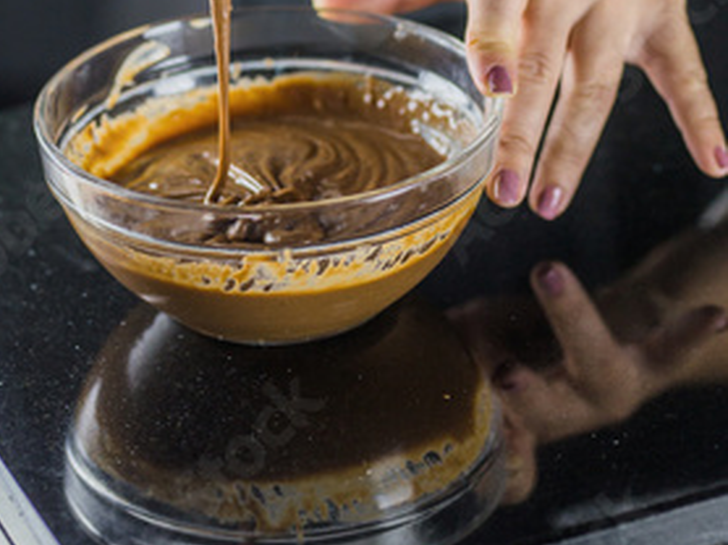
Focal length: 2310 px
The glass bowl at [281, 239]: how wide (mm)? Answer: 163 mm
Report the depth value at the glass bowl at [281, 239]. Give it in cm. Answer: 83.3 cm
